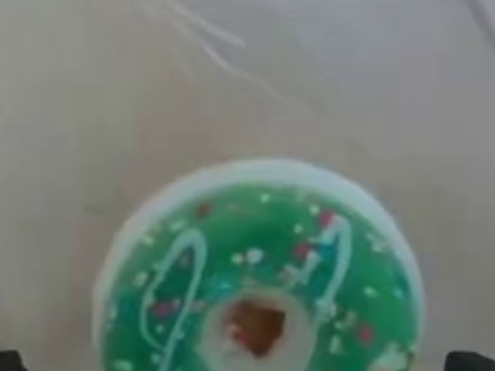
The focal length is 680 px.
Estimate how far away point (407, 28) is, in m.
0.104
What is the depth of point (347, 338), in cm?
9.8
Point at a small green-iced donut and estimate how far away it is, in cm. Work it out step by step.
Pixel: (259, 292)
Endpoints: (95, 319), (420, 319)
Size in pixels = 420 - 95 = 325 px
True size ≈ 4.8 cm
Distance = focal length · true size / size in pixels = 680 · 4.8 / 325 = 10.0 cm
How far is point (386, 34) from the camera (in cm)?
10.4
